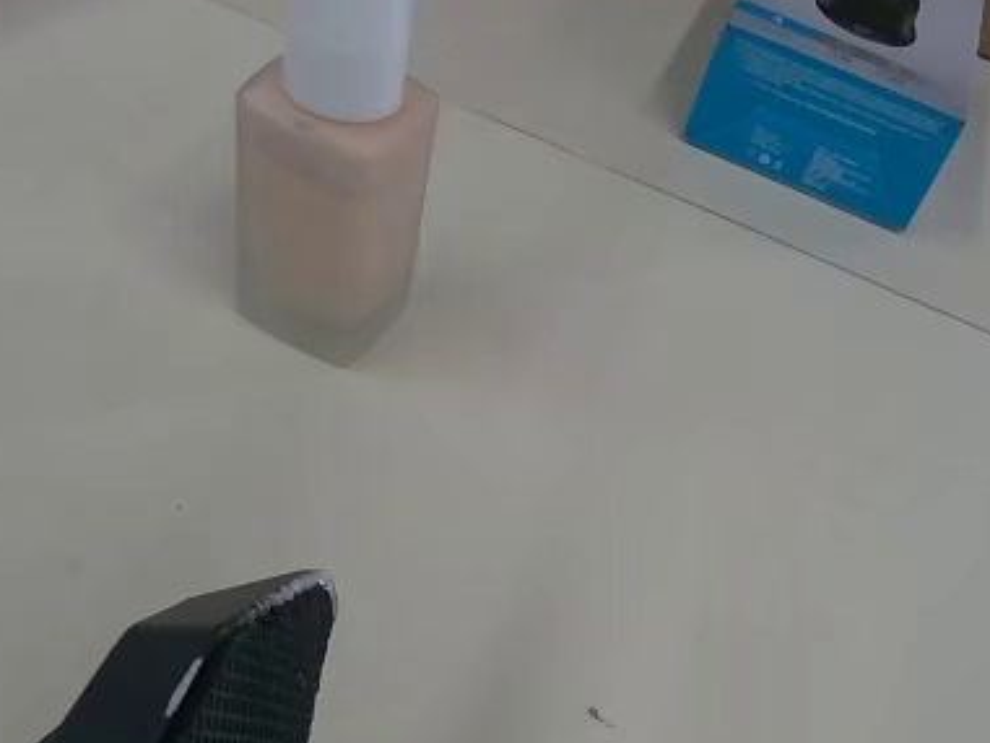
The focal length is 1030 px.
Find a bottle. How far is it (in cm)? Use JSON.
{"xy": [333, 115], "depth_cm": 20.6}
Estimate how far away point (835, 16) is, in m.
0.33
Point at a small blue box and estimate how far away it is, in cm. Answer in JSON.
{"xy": [835, 94], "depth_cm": 32.3}
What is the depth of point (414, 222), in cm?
23.7
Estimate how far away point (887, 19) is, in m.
0.34
